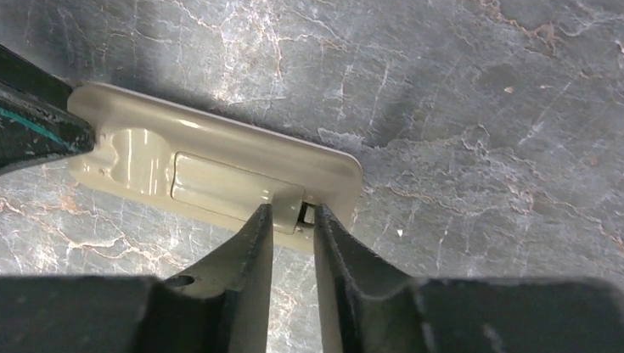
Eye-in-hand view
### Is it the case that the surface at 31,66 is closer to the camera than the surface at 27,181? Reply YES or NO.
YES

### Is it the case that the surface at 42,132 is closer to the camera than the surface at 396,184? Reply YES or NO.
YES

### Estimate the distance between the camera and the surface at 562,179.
0.154 m

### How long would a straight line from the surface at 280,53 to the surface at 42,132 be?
0.096 m

